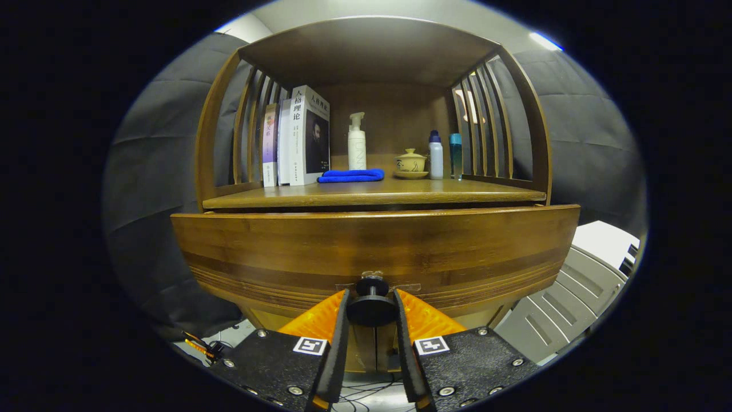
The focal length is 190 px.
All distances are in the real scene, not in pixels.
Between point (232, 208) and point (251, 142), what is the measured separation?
0.738ft

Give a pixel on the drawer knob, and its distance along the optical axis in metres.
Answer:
[372, 306], 0.112 metres

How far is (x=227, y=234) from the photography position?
0.466 feet

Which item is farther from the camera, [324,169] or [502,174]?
[324,169]

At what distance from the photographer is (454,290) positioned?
151mm

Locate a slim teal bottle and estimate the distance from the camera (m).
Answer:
(455,155), 0.432 m

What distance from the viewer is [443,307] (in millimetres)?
153

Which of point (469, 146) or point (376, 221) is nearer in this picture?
point (376, 221)

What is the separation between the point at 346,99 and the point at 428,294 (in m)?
0.607

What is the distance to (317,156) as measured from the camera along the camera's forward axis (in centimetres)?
41.7

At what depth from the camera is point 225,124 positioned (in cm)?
64.5

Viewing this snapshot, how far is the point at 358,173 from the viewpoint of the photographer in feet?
1.261

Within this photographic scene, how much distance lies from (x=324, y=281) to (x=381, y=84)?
631 millimetres

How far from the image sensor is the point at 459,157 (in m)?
0.430

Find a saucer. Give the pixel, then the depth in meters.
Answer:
(412, 175), 0.416 meters

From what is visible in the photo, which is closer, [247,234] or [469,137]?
[247,234]

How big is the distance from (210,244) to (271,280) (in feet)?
0.290

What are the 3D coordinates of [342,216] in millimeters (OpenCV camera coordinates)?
(-19, 2, 134)

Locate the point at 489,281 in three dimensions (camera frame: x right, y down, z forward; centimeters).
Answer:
(12.2, 7.9, 15.0)

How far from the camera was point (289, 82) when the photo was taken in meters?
0.388
